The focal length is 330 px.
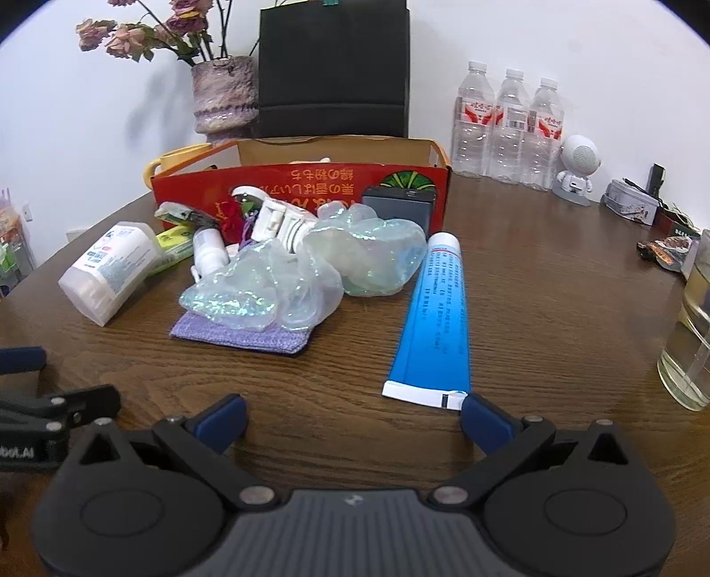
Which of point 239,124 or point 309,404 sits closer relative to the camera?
point 309,404

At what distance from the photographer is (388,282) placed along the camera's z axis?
0.660ft

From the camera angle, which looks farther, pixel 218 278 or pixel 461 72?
pixel 461 72

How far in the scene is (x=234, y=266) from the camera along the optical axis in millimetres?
195

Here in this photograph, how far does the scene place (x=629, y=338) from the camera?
0.194 metres

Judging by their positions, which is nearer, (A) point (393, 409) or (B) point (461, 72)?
(A) point (393, 409)

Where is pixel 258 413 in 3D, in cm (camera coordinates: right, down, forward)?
(-4.8, 4.6, 15.3)

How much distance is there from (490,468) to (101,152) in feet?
3.658

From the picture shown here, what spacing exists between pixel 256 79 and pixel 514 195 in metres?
0.525

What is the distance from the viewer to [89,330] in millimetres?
200

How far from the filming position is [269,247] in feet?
0.631

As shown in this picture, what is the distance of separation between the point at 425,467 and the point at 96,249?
0.283 meters

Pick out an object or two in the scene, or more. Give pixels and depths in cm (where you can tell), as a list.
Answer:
- cotton bud box [111,269]: 19.4 cm
- white spray bottle [209,253]: 23.7 cm
- crumpled clear plastic bag [311,271]
- purple vase [224,96]: 45.3 cm
- purple cloth [240,335]: 18.4 cm
- glass jar [692,337]

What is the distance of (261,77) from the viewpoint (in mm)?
432

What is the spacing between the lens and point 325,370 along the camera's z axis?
176 mm

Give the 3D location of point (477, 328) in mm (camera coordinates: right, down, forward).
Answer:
(79, 5, 205)

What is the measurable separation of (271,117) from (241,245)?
1.162 feet

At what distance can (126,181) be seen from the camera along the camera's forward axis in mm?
715
